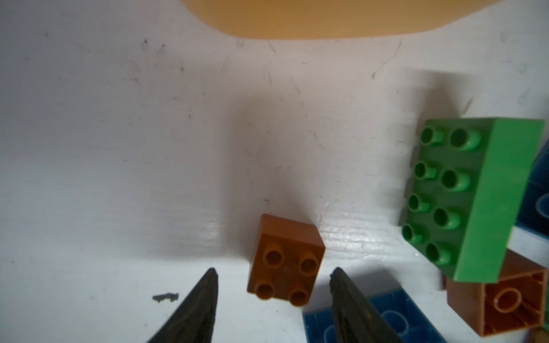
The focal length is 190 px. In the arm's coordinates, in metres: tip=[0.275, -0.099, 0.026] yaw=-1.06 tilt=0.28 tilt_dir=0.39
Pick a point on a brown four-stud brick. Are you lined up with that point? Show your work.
Brown four-stud brick: at (286, 261)
Spot straight below the gripper: (271, 279)
Gap right in the picture ~ 0.007 m
Gap up in the picture ~ 0.011 m
Picture right, in the arm's axes = (cos(yaw), sin(yaw)) = (cos(-1.06), sin(-1.06)) = (0.489, -0.872)
Picture up, in the arm's axes = (-sin(yaw), cos(yaw)) = (0.872, 0.489)
Move = gap right * picture right + gap up * picture up = 0.007 * (0.489, -0.872) + 0.011 * (0.872, 0.489) = (0.013, -0.001) m
Goal = tip + move = (0.275, -0.099) + (0.013, -0.001) = (0.288, -0.100) m
Length of the move = sqrt(0.013**2 + (-0.001)**2) = 0.013 m
Lined up (within 0.02 m)? 0.013 < 0.02, so yes
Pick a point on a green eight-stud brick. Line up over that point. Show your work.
Green eight-stud brick: at (481, 204)
Spot straight below the gripper: (271, 279)
Gap right in the picture ~ 0.082 m
Gap up in the picture ~ 0.040 m
Picture right, in the arm's axes = (cos(yaw), sin(yaw)) = (cos(-1.06), sin(-1.06)) = (0.489, -0.872)
Picture up, in the arm's axes = (-sin(yaw), cos(yaw)) = (0.872, 0.489)
Move = gap right * picture right + gap up * picture up = 0.082 * (0.489, -0.872) + 0.040 * (0.872, 0.489) = (0.075, -0.052) m
Goal = tip + move = (0.275, -0.099) + (0.075, -0.052) = (0.350, -0.151) m
Length of the move = sqrt(0.075**2 + (-0.052)**2) = 0.091 m
Lined up before the move (within 0.02 m)? 0.091 >= 0.02, so no
